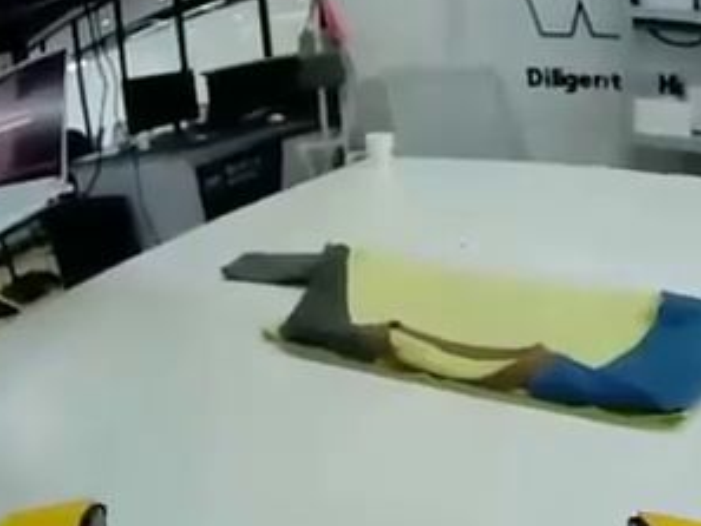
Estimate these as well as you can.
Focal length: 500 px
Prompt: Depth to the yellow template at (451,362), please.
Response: Around 0.369 m

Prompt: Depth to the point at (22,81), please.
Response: Around 0.705 m

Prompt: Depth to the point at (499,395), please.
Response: Around 0.346 m

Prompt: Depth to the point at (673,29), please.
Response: Around 2.002 m

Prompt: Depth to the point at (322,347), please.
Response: Around 0.426 m

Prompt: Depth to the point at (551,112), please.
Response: Around 2.530 m

